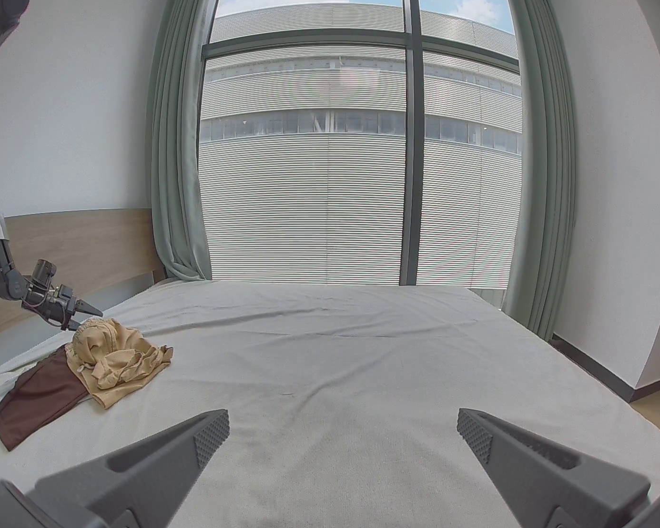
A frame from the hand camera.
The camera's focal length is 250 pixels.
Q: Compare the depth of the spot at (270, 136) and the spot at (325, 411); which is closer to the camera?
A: the spot at (325, 411)
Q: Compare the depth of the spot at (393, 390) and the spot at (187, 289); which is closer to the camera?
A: the spot at (393, 390)
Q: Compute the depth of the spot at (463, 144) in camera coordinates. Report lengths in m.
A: 1.33 m
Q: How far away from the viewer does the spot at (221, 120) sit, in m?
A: 1.44 m
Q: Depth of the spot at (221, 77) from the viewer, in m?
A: 1.40 m
